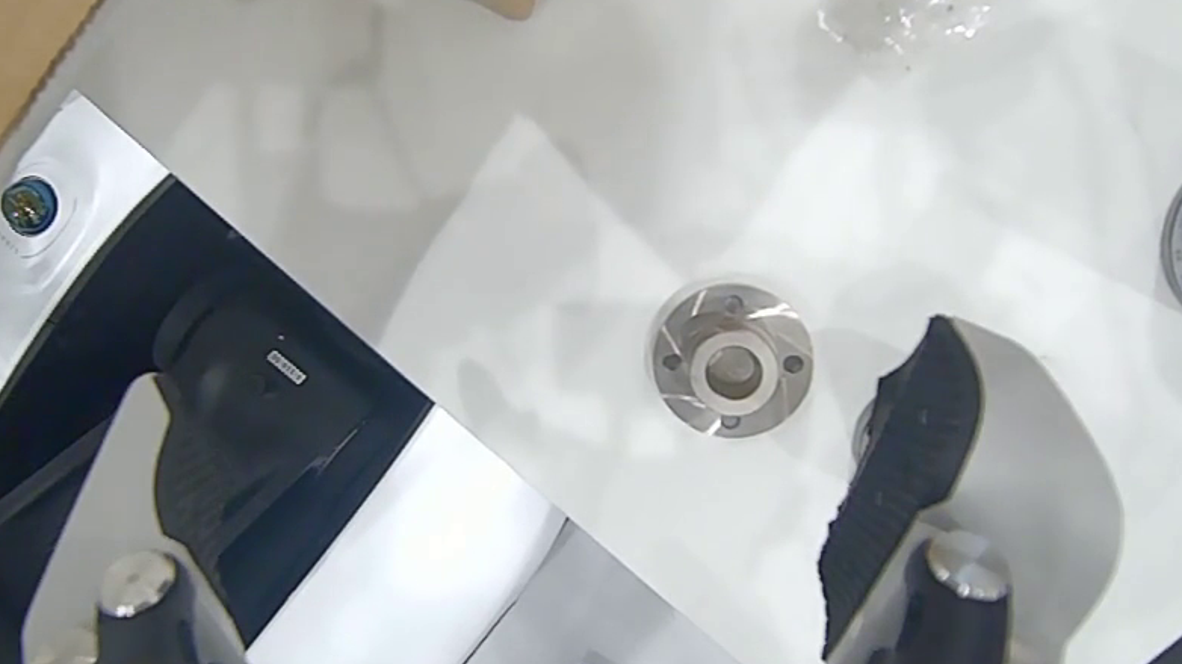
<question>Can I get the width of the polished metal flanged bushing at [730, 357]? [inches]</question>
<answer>2.3 in</answer>
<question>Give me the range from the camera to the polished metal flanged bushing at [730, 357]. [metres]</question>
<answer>0.252 m</answer>
